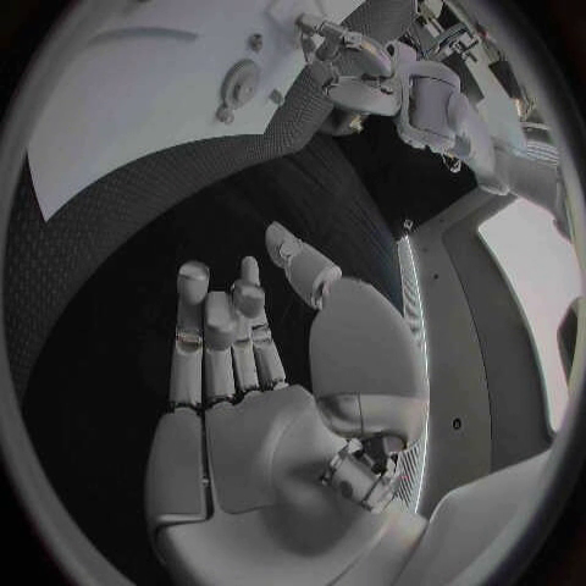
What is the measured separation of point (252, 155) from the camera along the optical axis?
0.361 meters

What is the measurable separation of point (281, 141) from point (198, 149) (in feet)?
1.072

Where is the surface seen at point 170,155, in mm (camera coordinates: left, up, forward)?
(156, 145, 154)

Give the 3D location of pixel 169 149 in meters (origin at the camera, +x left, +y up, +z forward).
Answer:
(0.151, 0.145, 0.145)

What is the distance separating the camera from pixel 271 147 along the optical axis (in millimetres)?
411

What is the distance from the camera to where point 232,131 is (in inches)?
8.81

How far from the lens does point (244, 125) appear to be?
23.6 centimetres

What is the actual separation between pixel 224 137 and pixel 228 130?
0.015 m

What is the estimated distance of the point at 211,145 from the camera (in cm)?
21.4

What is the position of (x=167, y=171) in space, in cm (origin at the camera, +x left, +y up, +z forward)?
(16.9, 13.6, 17.0)

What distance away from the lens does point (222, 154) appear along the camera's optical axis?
26.0 cm

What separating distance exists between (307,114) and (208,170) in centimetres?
36.1

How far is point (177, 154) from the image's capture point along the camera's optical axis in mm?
165

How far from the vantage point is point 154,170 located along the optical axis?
0.480ft

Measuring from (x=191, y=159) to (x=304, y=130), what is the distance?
18.83 inches

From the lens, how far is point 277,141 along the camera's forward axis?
40.8 centimetres
